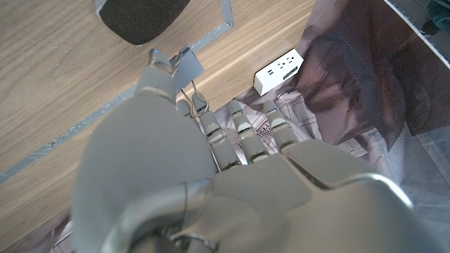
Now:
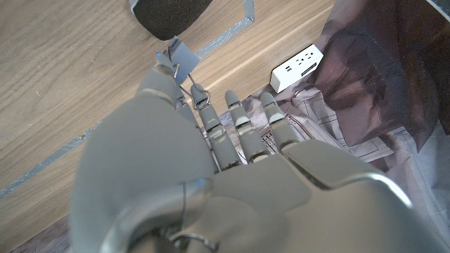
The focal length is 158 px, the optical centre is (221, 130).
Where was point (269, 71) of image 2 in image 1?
[252, 74]
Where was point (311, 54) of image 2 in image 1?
[292, 58]
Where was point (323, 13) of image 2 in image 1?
[302, 19]
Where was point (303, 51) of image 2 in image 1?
[284, 55]
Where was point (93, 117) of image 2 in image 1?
[63, 123]
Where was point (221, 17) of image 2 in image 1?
[198, 22]
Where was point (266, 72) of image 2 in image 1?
[248, 75]
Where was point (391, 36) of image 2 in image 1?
[365, 43]
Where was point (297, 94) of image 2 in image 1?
[279, 97]
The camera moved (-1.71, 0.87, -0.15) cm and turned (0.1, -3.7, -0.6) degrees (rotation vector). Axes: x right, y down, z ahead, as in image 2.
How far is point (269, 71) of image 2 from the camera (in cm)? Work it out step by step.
Match in image 1: (252, 74)
Lens distortion: small, but non-square pixels can throw off triangulation
Estimated depth: about 46.7 cm
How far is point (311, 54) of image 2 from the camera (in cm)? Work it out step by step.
Match in image 1: (292, 58)
Lens distortion: small, but non-square pixels can throw off triangulation
Estimated depth: about 44.8 cm
